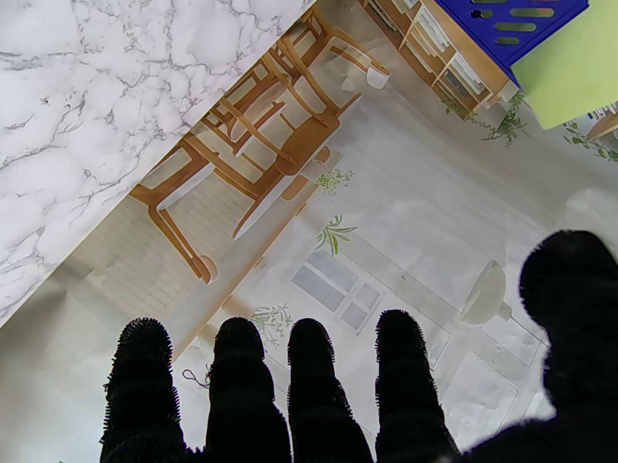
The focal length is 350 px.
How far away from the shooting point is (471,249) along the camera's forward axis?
689 mm

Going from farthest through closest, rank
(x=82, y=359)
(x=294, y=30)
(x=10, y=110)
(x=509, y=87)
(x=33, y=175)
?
(x=509, y=87) → (x=294, y=30) → (x=82, y=359) → (x=33, y=175) → (x=10, y=110)

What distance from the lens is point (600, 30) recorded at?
384 mm

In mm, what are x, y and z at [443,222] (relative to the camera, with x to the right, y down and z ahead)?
(274, -17, 699)

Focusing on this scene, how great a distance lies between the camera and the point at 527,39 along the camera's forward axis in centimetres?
41.6

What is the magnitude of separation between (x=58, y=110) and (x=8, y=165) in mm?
49

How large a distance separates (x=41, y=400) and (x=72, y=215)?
0.862 feet

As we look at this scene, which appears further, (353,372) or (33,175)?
(353,372)

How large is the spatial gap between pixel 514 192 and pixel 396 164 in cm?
27.9

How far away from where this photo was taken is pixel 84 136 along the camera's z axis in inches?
11.42

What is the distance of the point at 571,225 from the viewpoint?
2.472 ft

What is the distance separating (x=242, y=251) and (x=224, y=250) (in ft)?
0.10

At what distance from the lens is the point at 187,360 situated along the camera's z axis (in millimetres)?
559

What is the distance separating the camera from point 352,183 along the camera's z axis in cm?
69.2

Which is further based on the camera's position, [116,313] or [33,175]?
[116,313]

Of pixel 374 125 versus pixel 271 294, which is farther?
pixel 374 125

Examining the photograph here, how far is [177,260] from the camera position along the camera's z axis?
1.931 ft

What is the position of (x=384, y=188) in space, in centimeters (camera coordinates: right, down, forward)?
(15.3, -8.7, 70.2)

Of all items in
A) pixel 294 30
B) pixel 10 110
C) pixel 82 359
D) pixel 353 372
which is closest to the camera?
pixel 10 110

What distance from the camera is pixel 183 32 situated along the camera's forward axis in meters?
0.30

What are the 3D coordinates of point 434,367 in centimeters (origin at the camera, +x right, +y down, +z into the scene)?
(22.3, 24.2, 61.0)

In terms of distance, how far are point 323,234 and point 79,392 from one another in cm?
42.7

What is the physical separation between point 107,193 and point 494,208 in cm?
70.5
